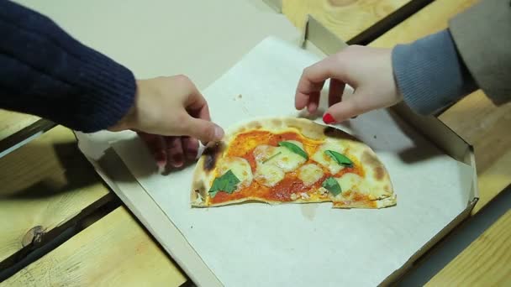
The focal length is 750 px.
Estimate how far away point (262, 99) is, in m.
1.120
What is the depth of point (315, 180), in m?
1.034
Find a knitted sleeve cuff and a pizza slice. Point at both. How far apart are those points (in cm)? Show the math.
Knitted sleeve cuff: at (430, 73), depth ≈ 95.7 cm
Pizza slice: at (290, 168), depth ≈ 104.4 cm
Difference in the image plane ≈ 21.4 cm
Depth difference = 104.4 − 95.7 = 8.7 cm
Straight-line distance = √(difference in the image plane² + depth difference²) = √(21.4² + 8.7²) = 23.1 cm
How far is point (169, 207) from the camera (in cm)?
102.7
